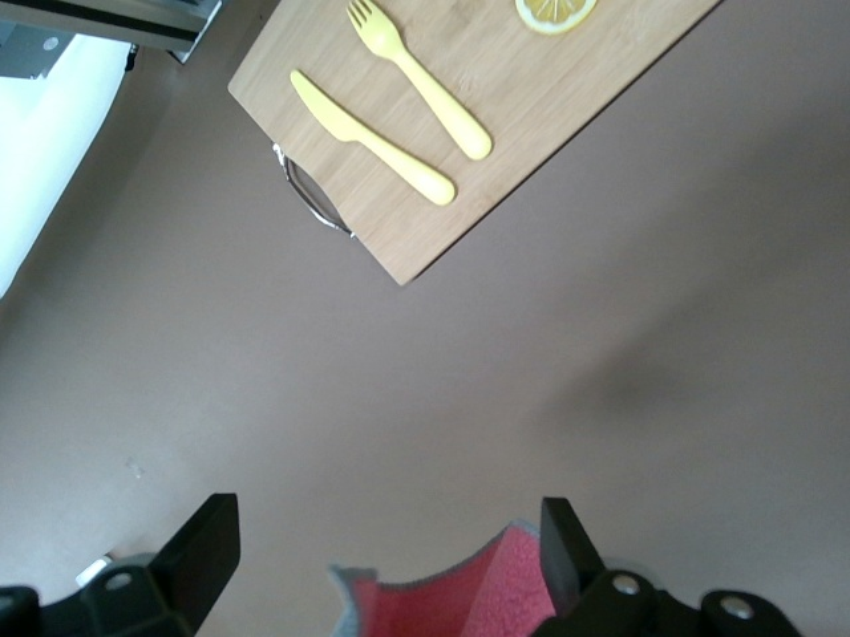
the cutting board at column 533, row 86 alignment move from the gripper's centerline (metres; count right and up as positive) ... (0.090, 0.206)
TCP to the cutting board at column 533, row 86 along tool axis (metres) ... 0.238
